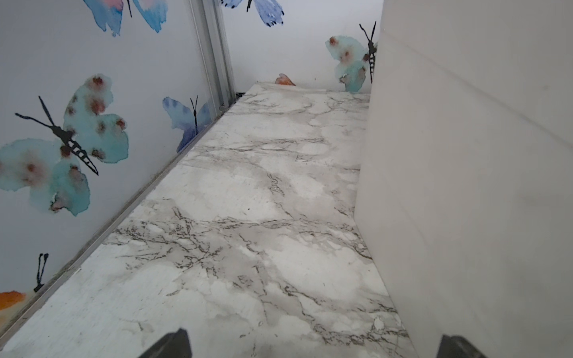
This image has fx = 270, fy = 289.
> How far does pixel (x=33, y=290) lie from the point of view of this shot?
271 millimeters
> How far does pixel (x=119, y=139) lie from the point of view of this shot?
343 millimeters
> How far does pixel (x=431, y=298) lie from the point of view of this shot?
138 millimeters
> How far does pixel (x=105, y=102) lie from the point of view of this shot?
326 millimeters
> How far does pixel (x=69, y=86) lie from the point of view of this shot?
291 millimeters
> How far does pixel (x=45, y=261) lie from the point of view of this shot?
280 millimeters
